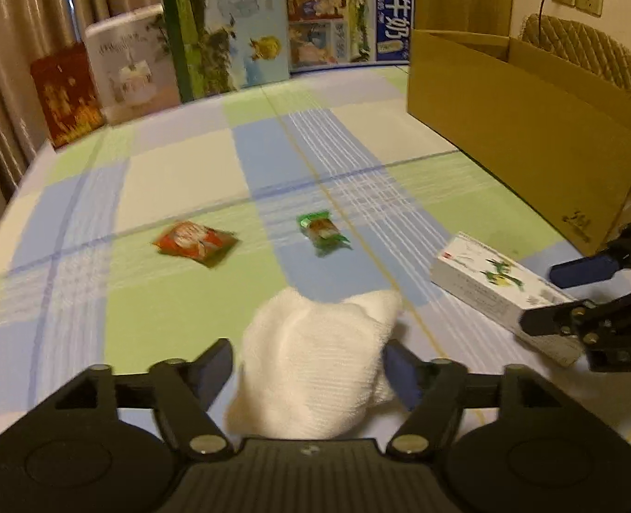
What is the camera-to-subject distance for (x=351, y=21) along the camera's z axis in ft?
1.836

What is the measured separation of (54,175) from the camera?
1.322 feet

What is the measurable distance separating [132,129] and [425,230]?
18.54 inches

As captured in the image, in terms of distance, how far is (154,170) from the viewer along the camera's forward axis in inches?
15.05

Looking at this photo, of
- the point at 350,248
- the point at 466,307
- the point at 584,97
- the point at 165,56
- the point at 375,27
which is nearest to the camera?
the point at 466,307

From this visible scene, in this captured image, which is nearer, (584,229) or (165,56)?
(584,229)

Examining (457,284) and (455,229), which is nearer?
(457,284)

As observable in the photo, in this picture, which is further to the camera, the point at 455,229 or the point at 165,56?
the point at 165,56

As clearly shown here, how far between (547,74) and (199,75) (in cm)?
56.5

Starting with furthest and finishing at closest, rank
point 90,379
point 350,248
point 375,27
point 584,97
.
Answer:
1. point 375,27
2. point 584,97
3. point 350,248
4. point 90,379

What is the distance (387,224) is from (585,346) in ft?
0.648

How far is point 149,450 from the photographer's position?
2.09 inches

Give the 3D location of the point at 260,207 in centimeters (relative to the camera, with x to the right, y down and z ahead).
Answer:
(-5.2, -4.6, 32.1)

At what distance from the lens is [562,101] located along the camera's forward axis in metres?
0.221

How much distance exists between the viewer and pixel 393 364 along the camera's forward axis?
12.6cm

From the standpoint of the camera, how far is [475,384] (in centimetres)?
8.8

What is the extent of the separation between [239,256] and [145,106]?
0.408m

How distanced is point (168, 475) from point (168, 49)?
58.9 centimetres

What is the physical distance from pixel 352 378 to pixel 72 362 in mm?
210

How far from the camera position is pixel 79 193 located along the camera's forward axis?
362mm

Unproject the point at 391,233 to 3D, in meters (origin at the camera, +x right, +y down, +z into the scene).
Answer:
(0.065, -0.020, 0.289)

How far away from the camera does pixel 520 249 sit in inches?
10.59

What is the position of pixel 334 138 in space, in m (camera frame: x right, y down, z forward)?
(0.024, -0.146, 0.412)
